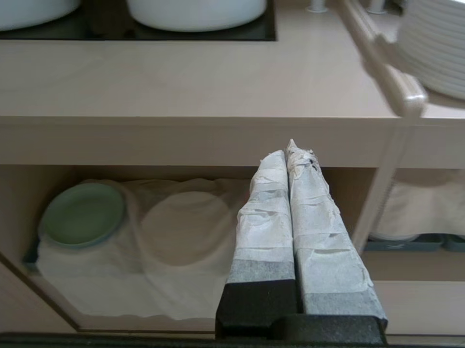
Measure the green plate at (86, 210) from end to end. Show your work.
Physical span: about 19.3 cm
Edges: (65, 246), (102, 184)
Span in the image = sqrt((102 - 65)^2 + (246 - 184)^2) = 72 px
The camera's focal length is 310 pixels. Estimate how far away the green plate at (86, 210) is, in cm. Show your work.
Distance from the camera = focal length * physical span / span in the image = 310 * 19.3 / 72 = 83.1 cm
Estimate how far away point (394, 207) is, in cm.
69.6
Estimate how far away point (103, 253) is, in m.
0.76
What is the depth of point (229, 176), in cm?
92.9
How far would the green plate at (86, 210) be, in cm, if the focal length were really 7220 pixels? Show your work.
Distance from the camera = focal length * physical span / span in the image = 7220 * 19.3 / 72 = 1935.4 cm
